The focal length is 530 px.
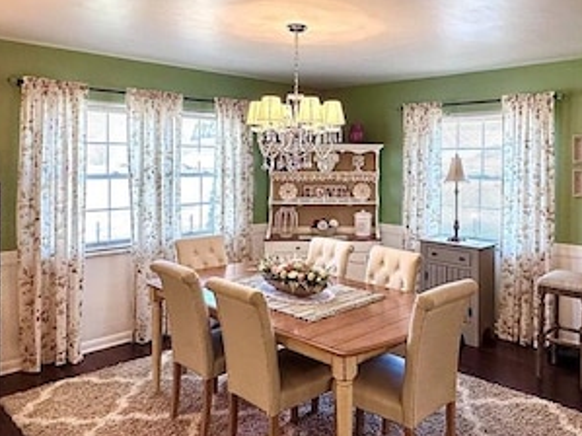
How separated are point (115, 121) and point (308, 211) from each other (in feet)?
7.29

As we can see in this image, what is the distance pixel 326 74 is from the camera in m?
5.47

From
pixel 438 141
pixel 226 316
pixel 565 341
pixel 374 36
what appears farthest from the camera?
pixel 438 141

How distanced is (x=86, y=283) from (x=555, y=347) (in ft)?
12.9

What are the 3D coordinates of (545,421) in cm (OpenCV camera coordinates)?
(161, 127, 326)

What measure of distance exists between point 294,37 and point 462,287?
7.09 ft

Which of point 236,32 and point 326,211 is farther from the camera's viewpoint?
point 326,211

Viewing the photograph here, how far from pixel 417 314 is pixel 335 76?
3732 millimetres

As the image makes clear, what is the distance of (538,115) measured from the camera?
4393mm

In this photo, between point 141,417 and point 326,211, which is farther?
point 326,211

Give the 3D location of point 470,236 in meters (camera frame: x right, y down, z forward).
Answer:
(1.84, 0.18, 5.22)

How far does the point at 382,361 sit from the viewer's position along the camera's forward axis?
9.76ft

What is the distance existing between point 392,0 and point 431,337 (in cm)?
179

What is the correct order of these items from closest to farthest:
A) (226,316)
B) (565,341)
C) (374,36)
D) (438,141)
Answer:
(226,316) < (374,36) < (565,341) < (438,141)

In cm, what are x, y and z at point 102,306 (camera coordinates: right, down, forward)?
(-158, 73, 498)

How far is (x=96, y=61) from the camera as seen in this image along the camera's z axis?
471 cm

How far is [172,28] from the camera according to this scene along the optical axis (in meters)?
3.63

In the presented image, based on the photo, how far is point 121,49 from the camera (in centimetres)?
449

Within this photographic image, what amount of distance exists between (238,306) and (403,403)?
942 millimetres

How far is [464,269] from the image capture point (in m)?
4.75

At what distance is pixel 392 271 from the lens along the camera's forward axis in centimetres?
378

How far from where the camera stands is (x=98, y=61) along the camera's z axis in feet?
15.5
